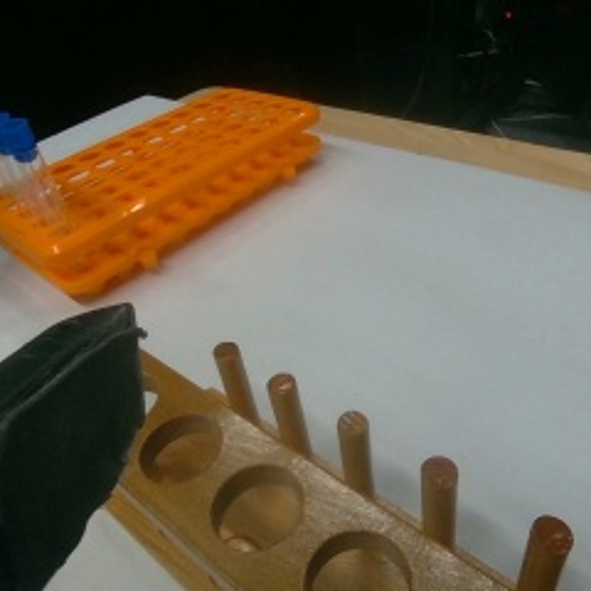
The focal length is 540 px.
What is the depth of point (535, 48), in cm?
190.9
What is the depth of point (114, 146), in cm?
42.7
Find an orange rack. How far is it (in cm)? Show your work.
Location: (161, 180)
Endpoints: (16, 255), (316, 117)
Apparent size = √((316 - 16)² + (255 - 117)²) = 330 px
Actual size ≈ 23.8 cm
Depth = focal length × actual size / apparent size = 540 × 23.8 / 330 = 38.9 cm
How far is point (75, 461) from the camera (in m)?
0.069
